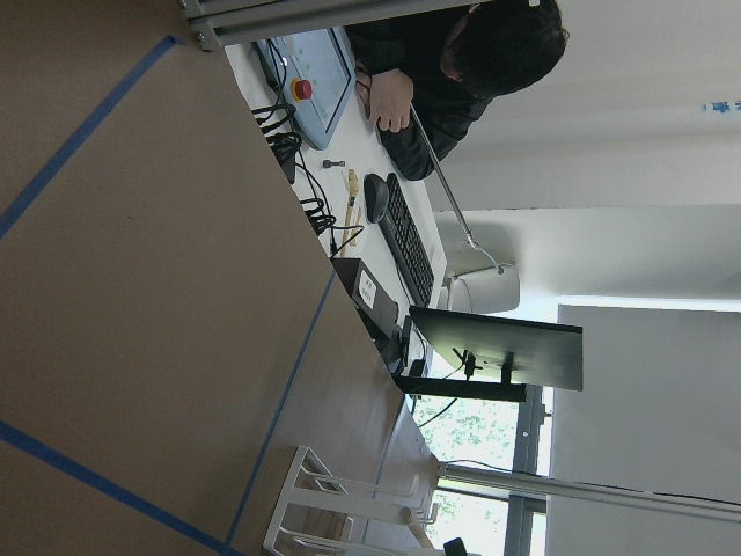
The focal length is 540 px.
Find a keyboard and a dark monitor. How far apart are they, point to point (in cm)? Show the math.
Keyboard: at (397, 225), depth ≈ 131.8 cm
Dark monitor: at (544, 350), depth ≈ 104.5 cm
Difference in the image plane ≈ 38.4 cm
Depth difference = 131.8 − 104.5 = 27.3 cm
Total distance = √(difference in the image plane² + depth difference²) = √(38.4² + 27.3²) = 47.1 cm
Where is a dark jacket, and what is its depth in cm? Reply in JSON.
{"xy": [391, 39], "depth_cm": 103.8}
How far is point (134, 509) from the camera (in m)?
0.47
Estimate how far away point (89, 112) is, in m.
0.42
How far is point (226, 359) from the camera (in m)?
0.58
